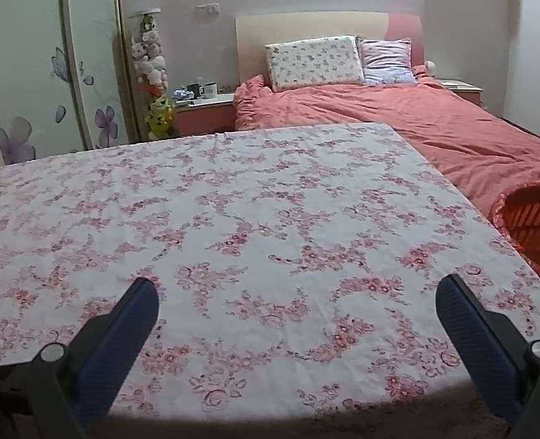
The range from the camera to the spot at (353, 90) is 2027 millimetres.
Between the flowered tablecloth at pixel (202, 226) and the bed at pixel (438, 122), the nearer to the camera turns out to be the flowered tablecloth.
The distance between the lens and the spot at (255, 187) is 465 millimetres.
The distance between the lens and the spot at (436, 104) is 1716 millimetres.
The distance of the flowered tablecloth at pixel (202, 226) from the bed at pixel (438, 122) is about 1482 millimetres.
